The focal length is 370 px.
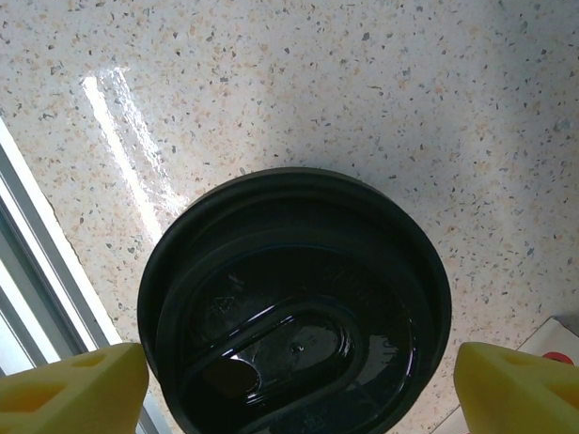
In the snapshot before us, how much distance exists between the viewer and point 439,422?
248 mm

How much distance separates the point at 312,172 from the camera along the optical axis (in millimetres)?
96

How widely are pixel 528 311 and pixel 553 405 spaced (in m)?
0.199

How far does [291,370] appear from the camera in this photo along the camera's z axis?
0.097m

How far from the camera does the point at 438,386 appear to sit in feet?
0.786

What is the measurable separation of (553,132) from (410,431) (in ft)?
0.690

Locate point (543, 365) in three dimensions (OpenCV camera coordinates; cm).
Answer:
(5.2, 3.0, 7.3)

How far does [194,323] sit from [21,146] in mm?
172

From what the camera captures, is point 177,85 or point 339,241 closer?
point 339,241

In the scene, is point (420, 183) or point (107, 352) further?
point (420, 183)

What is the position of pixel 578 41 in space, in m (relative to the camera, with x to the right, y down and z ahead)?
(0.146, -0.089, 0.184)

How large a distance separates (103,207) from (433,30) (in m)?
0.198

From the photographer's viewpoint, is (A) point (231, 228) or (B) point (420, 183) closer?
(A) point (231, 228)

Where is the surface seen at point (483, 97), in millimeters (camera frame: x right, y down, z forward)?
(102, -63, 191)

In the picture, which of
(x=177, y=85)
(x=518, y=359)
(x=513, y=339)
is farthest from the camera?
(x=513, y=339)

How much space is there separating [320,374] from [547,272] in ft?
0.631

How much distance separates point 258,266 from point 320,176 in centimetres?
2.8

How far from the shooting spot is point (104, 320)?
0.225 meters

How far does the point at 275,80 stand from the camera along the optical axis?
0.189 meters

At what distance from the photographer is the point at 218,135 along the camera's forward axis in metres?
0.196

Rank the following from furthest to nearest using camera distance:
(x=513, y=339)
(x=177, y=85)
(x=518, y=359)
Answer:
(x=513, y=339), (x=177, y=85), (x=518, y=359)

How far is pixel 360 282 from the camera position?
0.288 ft

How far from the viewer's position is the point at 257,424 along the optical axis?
0.320 ft
